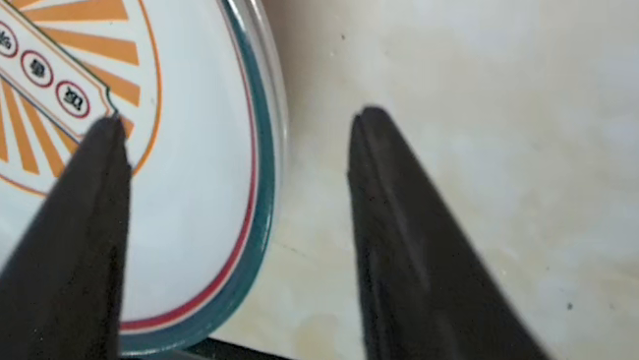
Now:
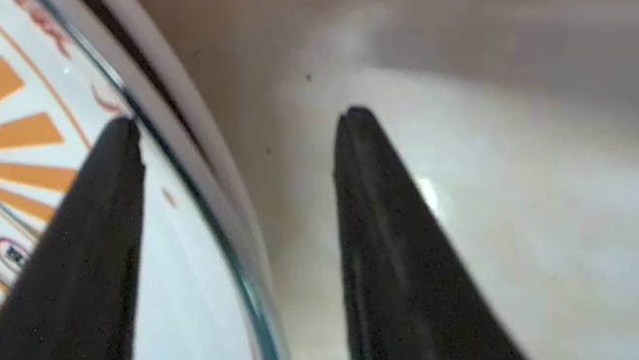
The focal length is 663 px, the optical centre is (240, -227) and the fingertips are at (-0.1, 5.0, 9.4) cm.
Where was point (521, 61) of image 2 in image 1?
out of view
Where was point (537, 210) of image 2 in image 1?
[563, 83]
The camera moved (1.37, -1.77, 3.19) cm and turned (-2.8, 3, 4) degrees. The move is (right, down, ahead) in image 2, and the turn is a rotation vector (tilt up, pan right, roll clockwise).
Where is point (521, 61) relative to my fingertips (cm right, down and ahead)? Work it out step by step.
Same point in image 1: out of view, so can't triangulate
Estimated depth ≈ 9.5 cm
Right of the camera ≈ 4.1 cm
Down from the camera ≈ 3.9 cm
Offset = (right, down, depth) - fingertips = (4.1, 3.9, 9.5) - (-0.1, 5.0, 9.4) = (4.2, -1.1, 0.1) cm
Between the fingers? maybe
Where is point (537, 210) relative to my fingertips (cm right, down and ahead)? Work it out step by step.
Same point in image 1: (563, 83)
Lens distortion: small
Corrected for the turn = (563, 83) rotated by (2.8, -3, -4) degrees = (534, 17)
Parallax in y = 17 - 210 = -193 px
Pixels from centre = 17 - (-227) = 244 px
Depth = (focal length * move down - pixels from centre * move ahead) / parallax = (663 * (-1.77) - 244 * 3.19) / (-193) = (-1173.51 - 778.36) / (-193) = -1951.87 / (-193) = 10.1 cm
Right of the camera ≈ 4.5 cm
Down from the camera ≈ 6.3 cm
Offset = (right, down, depth) - fingertips = (4.5, 6.3, 10.1) - (-0.1, 5.0, 9.4) = (4.6, 1.3, 0.7) cm
Between the fingers? maybe
